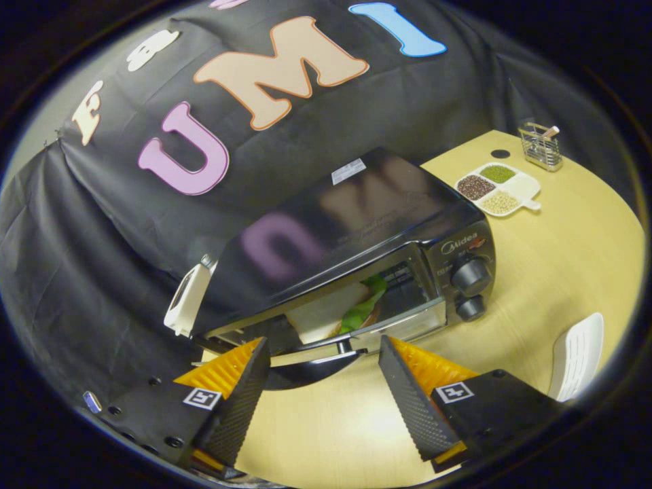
Give me the range from the camera to point column 337, row 252. Estimated at 6.5 inches.
From where the camera stands, is point column 320, row 309 or the oven near column 354, row 265 closer? It's the oven near column 354, row 265.
What's farther from the viewpoint: point column 384, row 401 or point column 136, row 228? Point column 136, row 228 is deeper.
